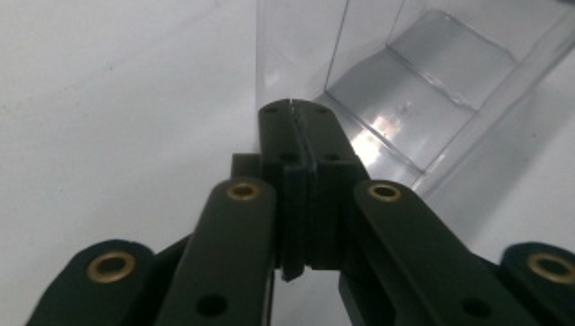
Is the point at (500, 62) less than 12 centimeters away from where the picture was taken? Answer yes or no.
No.
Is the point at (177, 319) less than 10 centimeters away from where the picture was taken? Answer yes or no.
Yes.
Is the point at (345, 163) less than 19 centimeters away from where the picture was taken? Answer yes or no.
Yes.
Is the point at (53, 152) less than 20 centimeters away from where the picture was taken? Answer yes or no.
Yes.
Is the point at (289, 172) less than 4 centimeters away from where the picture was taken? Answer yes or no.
No.
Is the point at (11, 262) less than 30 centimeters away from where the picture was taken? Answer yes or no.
Yes.
